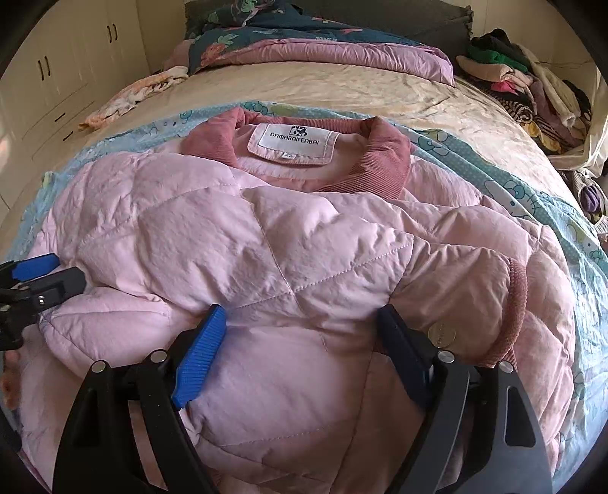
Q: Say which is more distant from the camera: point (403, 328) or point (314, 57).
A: point (314, 57)
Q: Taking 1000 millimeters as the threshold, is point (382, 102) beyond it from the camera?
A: no
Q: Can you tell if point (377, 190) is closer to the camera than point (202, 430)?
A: no
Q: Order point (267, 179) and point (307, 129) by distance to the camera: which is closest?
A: point (267, 179)
